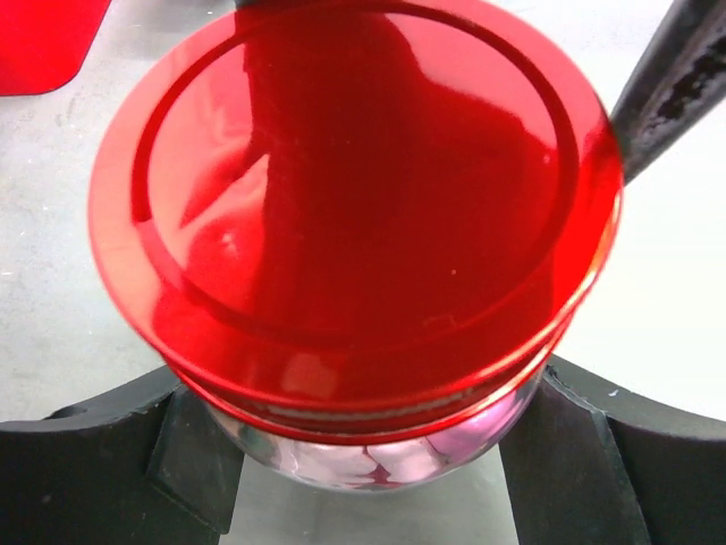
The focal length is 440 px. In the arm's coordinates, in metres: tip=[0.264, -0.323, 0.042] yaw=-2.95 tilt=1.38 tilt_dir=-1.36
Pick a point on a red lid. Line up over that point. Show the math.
Red lid: at (363, 183)
Spot straight below the gripper: (371, 330)
Gap right in the picture: about 0.008 m
Gap up in the picture: about -0.021 m (measured in the arm's xy plane; from this camera angle, the point appears above the landing spot)
Picture right, in the arm's axes = (cos(yaw), sin(yaw)) = (cos(-2.95), sin(-2.95)) = (-0.982, -0.190)
Picture up, in the arm's axes = (-sin(yaw), cos(yaw)) = (0.190, -0.982)
Move = gap right * picture right + gap up * picture up = 0.008 * (-0.982, -0.190) + (-0.021) * (0.190, -0.982) = (-0.012, 0.019) m
Target = tip + move = (0.264, -0.323) + (-0.012, 0.019) = (0.252, -0.304) m
Length of the move = sqrt((-0.012)^2 + 0.019^2) = 0.022 m
Lined up to begin with (within 0.02 m)? 0.022 >= 0.02, so no
